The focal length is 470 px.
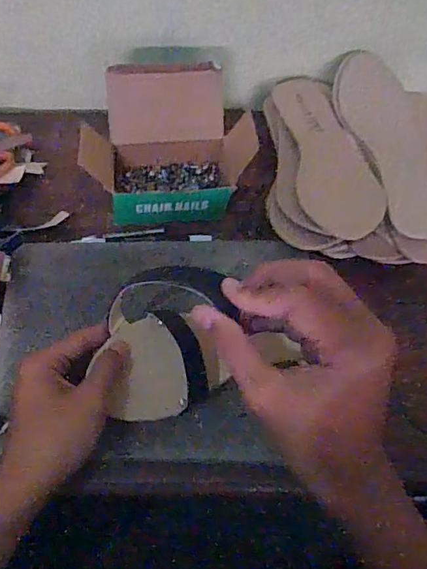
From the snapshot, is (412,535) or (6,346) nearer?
(412,535)

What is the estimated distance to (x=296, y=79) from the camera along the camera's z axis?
1.897 ft

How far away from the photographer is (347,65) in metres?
0.58

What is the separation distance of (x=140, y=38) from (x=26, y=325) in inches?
13.05

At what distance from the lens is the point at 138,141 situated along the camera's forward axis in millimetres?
505

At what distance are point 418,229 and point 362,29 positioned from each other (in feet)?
0.77

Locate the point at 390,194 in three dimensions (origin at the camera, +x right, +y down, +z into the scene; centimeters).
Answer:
(15.9, -8.0, 49.1)

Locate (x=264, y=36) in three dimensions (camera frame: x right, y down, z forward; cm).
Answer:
(4.7, -25.9, 55.1)

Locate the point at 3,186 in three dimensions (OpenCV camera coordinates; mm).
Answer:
(-223, -102, 479)

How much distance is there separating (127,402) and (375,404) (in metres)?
0.17

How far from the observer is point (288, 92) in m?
0.57

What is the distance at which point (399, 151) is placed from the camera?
544 millimetres

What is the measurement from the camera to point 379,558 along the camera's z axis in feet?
1.09

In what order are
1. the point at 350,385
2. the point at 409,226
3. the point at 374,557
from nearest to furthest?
the point at 350,385 < the point at 374,557 < the point at 409,226

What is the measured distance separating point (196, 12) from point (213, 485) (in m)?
0.46

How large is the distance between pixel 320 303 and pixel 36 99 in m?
0.47

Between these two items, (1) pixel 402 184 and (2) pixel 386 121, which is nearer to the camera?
(1) pixel 402 184

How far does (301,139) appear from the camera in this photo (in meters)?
0.52

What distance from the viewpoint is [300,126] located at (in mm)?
539

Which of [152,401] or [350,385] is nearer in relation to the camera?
[350,385]

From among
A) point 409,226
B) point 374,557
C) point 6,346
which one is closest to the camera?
point 374,557

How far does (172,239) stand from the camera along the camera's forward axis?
0.50m

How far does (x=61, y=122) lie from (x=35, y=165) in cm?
7.0
